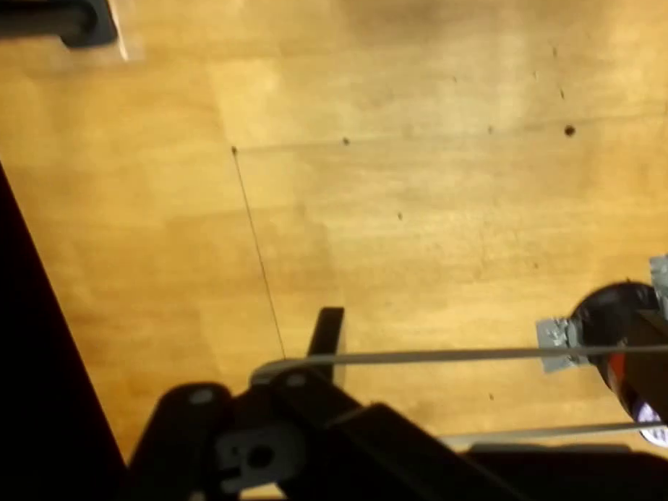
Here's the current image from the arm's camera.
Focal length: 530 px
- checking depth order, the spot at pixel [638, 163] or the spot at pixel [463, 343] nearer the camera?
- The spot at pixel [638, 163]
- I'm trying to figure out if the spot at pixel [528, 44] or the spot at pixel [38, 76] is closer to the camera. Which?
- The spot at pixel [528, 44]
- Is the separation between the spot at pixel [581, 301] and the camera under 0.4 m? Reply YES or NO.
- NO
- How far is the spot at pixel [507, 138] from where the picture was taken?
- About 0.455 m
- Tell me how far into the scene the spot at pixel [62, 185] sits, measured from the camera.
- About 0.533 m
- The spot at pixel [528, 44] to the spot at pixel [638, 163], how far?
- About 0.148 m
